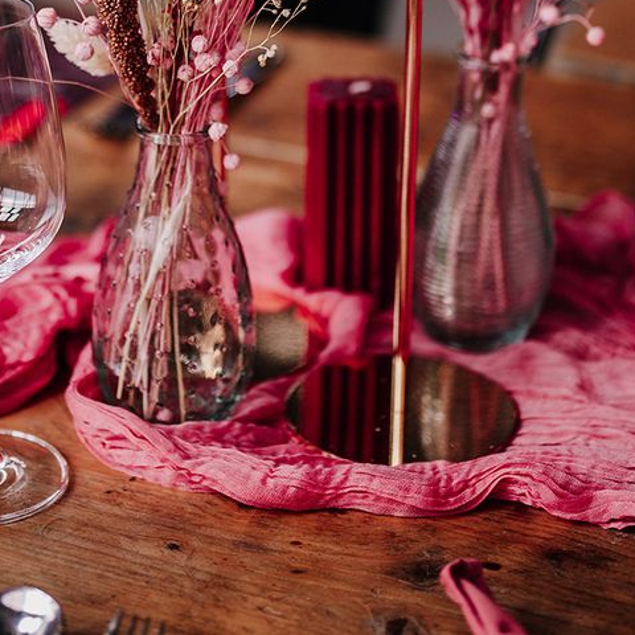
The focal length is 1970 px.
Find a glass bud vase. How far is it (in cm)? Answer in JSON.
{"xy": [483, 218], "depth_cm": 89.0}
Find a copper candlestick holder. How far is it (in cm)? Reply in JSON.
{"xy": [400, 381], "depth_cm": 86.1}
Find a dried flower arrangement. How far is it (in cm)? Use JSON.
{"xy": [176, 84], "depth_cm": 80.5}
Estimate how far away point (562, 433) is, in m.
0.836
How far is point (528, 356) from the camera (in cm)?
89.6
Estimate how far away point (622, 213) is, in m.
0.996
